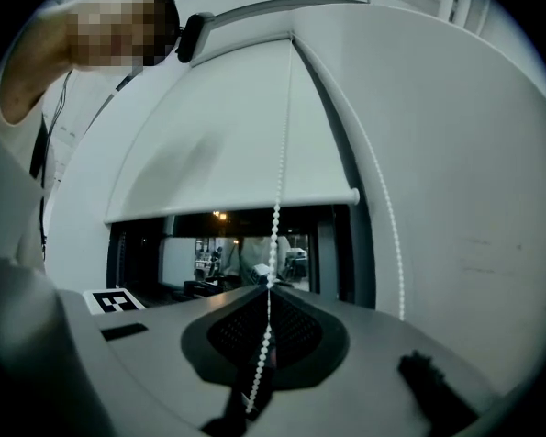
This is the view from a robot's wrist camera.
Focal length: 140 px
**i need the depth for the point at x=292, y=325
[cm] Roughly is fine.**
8

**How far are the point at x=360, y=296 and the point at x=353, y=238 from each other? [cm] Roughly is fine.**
9

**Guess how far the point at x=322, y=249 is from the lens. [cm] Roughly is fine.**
23

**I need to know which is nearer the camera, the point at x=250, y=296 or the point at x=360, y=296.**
point at x=250, y=296

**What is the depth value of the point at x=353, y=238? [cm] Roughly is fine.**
19

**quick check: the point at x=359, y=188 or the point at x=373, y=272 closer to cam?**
point at x=373, y=272

